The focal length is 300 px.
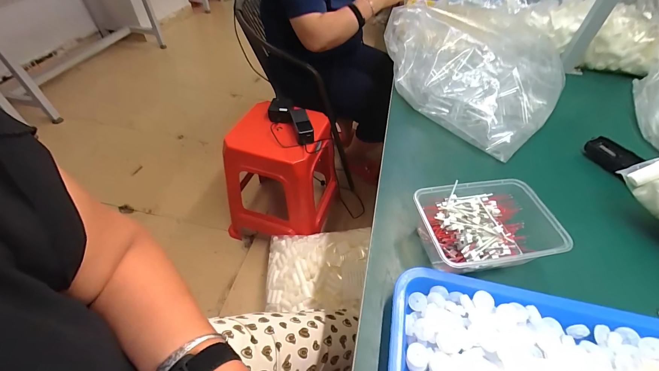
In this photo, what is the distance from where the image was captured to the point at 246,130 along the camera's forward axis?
3.277 feet

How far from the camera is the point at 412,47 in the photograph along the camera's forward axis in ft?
2.264

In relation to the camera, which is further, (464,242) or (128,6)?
(128,6)

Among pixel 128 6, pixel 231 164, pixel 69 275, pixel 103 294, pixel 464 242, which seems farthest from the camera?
pixel 128 6

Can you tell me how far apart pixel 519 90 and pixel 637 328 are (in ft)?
1.464

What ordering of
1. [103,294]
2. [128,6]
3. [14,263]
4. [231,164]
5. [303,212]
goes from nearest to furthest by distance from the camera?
[14,263], [103,294], [231,164], [303,212], [128,6]

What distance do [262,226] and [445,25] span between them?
2.848ft

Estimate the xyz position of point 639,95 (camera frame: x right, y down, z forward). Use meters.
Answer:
(0.695, -0.203, 0.665)

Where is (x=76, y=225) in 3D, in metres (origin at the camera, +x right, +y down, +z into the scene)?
(-0.191, 0.030, 0.223)

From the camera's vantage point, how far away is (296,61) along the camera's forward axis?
1087 mm

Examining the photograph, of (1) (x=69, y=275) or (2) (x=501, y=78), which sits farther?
(2) (x=501, y=78)

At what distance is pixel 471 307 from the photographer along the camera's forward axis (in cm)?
32.7

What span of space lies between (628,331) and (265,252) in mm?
1057

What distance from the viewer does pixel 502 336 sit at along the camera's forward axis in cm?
31.3

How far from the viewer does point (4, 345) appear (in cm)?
16.6

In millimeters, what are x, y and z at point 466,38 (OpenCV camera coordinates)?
(283, -303, 612)

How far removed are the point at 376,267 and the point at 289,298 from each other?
23.62 inches

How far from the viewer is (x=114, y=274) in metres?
0.273

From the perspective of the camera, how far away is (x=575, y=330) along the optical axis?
0.330 m

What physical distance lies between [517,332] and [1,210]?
444mm

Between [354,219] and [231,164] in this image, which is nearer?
[231,164]

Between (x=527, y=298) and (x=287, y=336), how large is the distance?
14.18 inches

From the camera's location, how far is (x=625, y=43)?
2.453 feet
